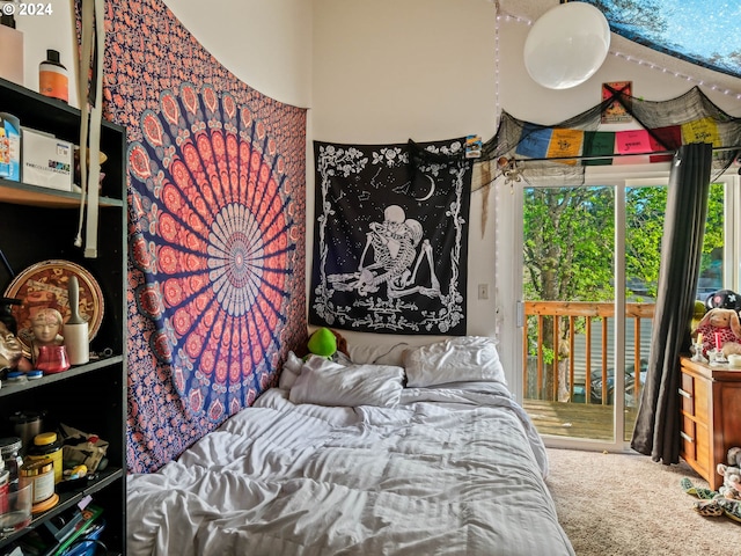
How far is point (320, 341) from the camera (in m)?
2.793
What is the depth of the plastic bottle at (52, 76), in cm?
98.2
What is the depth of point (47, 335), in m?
0.973
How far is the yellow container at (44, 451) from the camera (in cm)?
97.6
